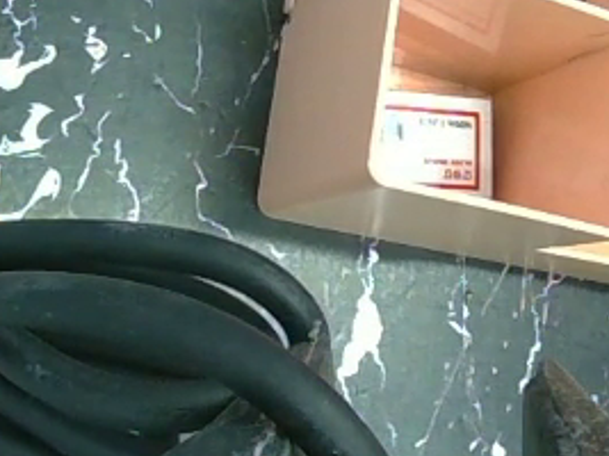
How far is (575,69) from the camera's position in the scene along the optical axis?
0.306 metres

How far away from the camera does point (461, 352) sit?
34.6cm

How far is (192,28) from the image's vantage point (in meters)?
0.323

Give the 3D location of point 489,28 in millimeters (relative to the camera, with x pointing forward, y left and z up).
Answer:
(294, -56, 60)

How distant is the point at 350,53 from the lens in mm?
269

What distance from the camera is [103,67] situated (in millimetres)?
312

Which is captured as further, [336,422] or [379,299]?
[379,299]

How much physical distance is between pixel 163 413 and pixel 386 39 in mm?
131

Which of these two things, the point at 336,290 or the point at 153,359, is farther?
the point at 336,290

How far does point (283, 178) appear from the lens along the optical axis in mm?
302

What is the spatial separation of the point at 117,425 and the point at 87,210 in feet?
0.532

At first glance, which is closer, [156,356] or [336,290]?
[156,356]

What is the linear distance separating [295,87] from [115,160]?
0.059m

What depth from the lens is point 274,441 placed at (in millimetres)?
104

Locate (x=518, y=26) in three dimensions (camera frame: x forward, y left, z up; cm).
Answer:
(28.8, -6.4, 6.0)

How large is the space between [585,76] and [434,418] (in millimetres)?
128

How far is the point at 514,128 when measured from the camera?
33.5 centimetres

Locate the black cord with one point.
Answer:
(179,331)
